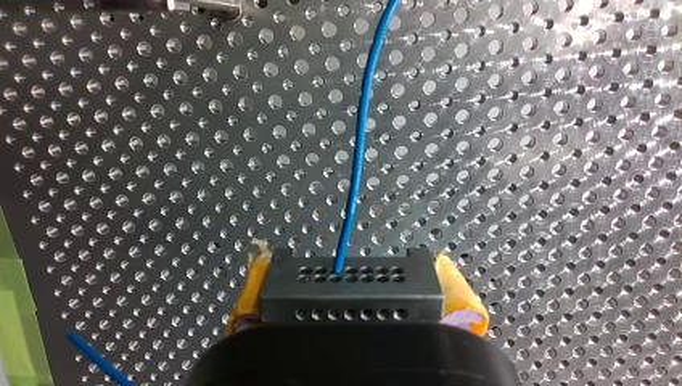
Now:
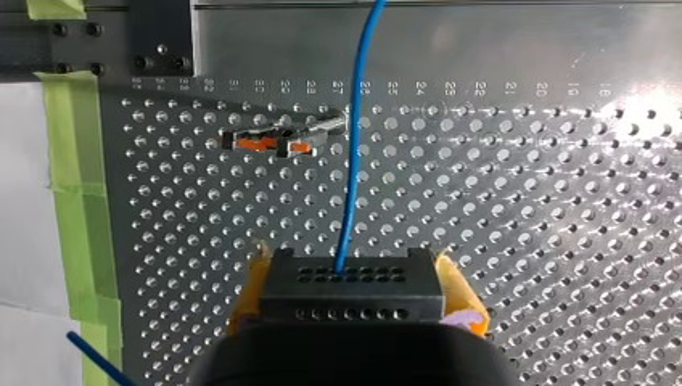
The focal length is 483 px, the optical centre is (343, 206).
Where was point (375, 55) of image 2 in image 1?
out of view
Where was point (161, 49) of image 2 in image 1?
out of view
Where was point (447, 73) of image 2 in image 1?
out of view
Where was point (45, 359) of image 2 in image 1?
out of view
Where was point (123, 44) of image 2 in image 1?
out of view
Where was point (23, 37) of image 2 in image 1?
out of view
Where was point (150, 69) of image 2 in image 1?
out of view
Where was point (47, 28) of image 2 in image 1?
out of view
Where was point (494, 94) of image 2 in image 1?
out of view
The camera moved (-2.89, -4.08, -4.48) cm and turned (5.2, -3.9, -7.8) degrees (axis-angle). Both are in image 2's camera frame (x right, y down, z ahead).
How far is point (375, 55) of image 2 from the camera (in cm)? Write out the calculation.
In image 1: out of view, so can't triangulate
Estimated depth ≈ 34.2 cm
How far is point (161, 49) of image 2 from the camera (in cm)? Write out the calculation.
In image 1: out of view, so can't triangulate
Estimated depth ≈ 36.4 cm
